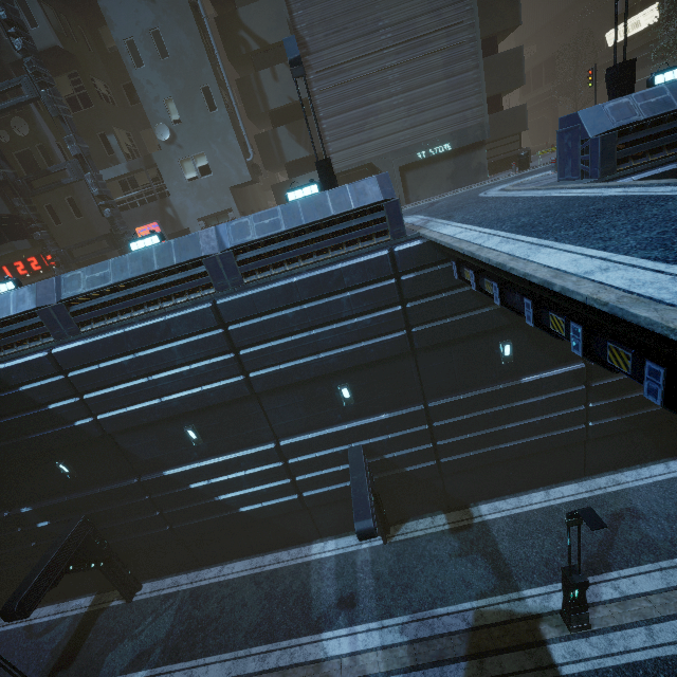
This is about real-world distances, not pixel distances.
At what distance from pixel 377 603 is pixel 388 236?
43.6 feet

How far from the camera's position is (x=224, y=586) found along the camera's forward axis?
49.0ft

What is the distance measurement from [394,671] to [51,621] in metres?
16.2

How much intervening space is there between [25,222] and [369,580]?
2735 centimetres

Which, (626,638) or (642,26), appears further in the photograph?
(642,26)

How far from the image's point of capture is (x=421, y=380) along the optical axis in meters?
12.7

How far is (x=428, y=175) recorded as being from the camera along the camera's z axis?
20094mm

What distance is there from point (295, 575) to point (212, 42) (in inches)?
1067

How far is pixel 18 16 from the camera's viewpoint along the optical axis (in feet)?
54.6

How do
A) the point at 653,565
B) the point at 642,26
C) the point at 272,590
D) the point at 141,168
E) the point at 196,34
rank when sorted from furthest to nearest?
1. the point at 642,26
2. the point at 141,168
3. the point at 196,34
4. the point at 272,590
5. the point at 653,565

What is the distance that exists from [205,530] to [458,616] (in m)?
10.6

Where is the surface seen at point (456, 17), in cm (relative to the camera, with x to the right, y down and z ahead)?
(597, -1624, 1712)

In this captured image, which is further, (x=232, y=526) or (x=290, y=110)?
(x=290, y=110)

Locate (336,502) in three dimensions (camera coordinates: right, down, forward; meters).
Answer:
(-0.07, 7.21, 14.84)

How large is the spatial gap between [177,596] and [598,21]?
179 ft

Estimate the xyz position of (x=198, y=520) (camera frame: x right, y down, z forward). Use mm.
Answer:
(-6091, 7930, 14711)

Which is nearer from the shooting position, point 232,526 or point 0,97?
point 232,526

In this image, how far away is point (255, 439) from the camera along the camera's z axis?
527 inches

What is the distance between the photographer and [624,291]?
3752 millimetres

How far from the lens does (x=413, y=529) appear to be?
14.9m

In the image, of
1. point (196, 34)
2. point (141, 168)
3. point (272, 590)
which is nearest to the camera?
point (272, 590)

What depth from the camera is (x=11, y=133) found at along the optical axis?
19672 mm

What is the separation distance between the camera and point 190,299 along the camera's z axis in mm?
11609
